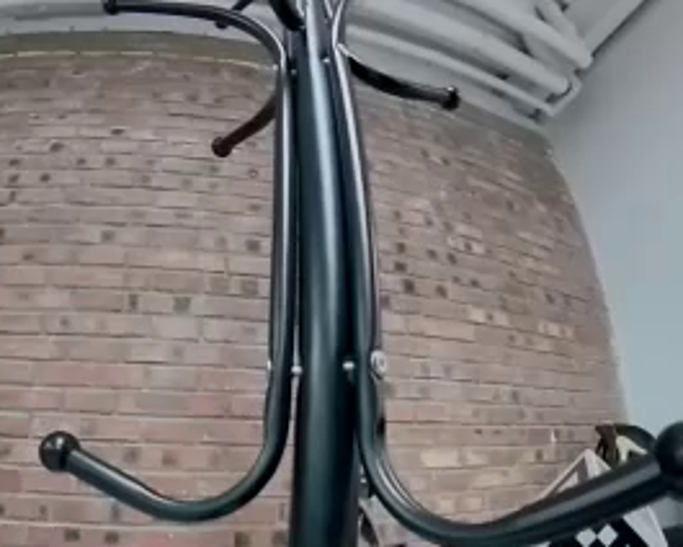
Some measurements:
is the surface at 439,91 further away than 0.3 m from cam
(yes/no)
yes
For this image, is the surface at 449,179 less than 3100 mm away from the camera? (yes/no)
yes
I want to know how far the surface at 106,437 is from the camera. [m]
The camera is 0.636 m from the surface at 106,437.
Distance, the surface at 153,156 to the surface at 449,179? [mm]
Best guess: 1000 mm.
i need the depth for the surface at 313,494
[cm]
15.0 cm, roughly.
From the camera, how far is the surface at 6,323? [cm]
64.7 cm, roughly.
